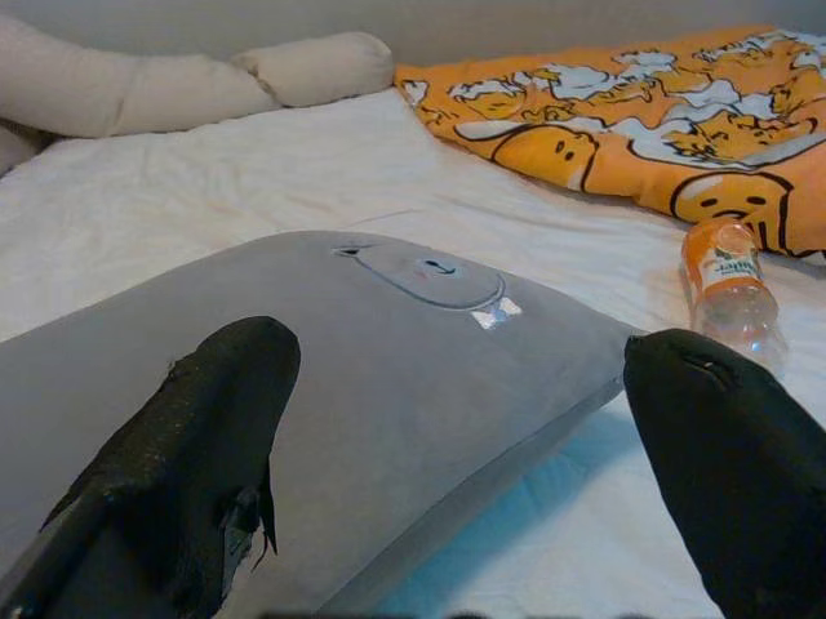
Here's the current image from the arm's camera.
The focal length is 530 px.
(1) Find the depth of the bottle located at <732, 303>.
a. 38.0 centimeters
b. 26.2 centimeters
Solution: a
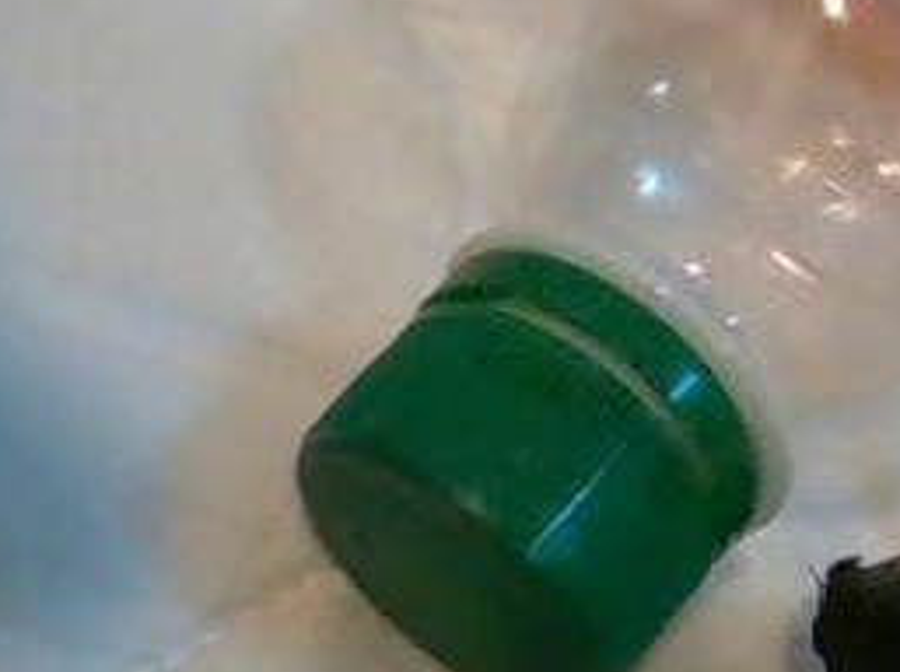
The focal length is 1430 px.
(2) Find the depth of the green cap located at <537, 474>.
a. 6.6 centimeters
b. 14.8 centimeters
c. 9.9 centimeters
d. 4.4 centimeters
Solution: c
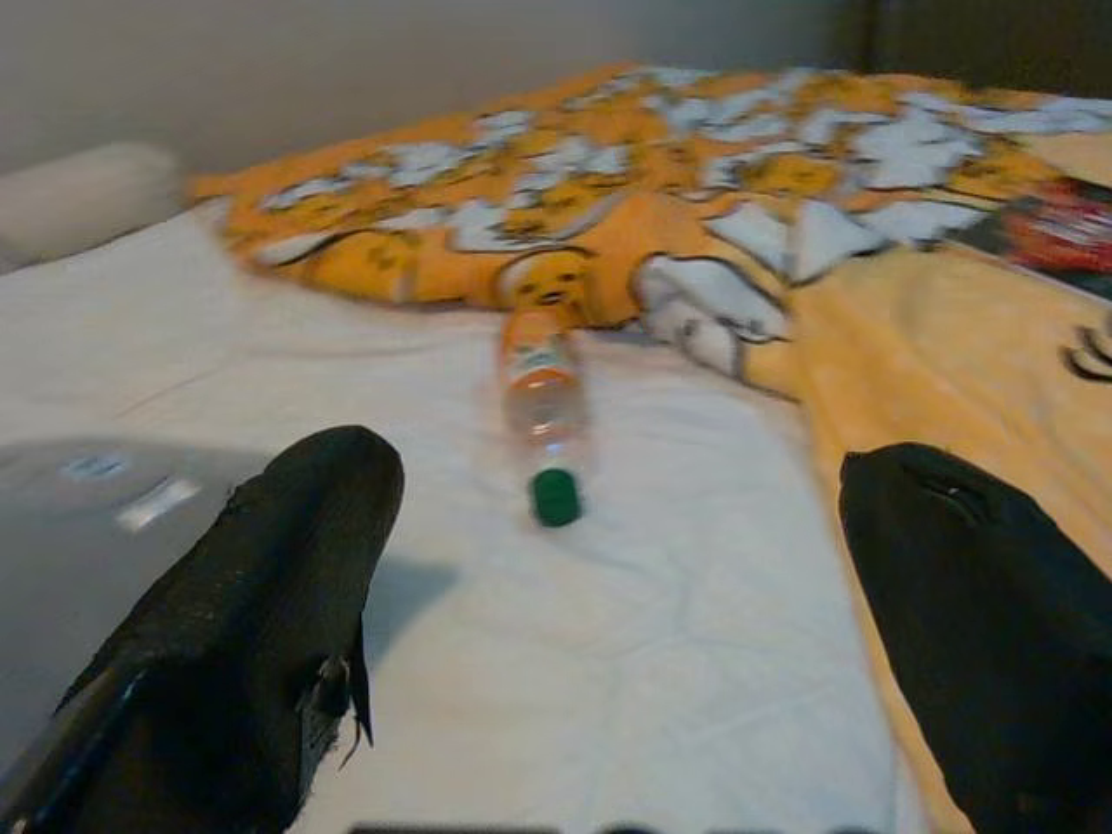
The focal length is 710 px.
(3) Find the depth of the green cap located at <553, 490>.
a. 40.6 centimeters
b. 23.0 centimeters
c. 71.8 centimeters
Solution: a
